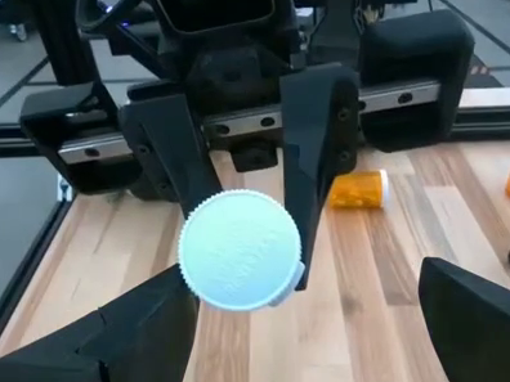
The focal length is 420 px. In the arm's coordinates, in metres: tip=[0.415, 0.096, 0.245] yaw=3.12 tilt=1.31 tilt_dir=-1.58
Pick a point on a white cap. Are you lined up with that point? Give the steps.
White cap: pixel (240, 241)
Spot straight below the gripper: below the image
Offset right in the image: about -0.017 m
Offset up in the image: about -0.008 m (measured in the arm's xy plane; from this camera angle, the point appears above the landing spot)
Image right, in the arm's axes = (cos(yaw), sin(yaw)) = (cos(3.12), sin(3.12)) = (-1.000, 0.022)
Image up, in the arm's axes = (-sin(yaw), cos(yaw)) = (-0.022, -1.000)
Move = offset right * image right + offset up * image up = -0.017 * (-1.000, 0.022) + (-0.008) * (-0.022, -1.000) = (0.017, 0.008) m
New position = tip + move = (0.415, 0.096) + (0.017, 0.008) = (0.432, 0.104) m
Distance to move = sqrt(0.017^2 + 0.008^2) = 0.019 m
Lined up (within 0.02 m)? 0.019 < 0.02, so yes
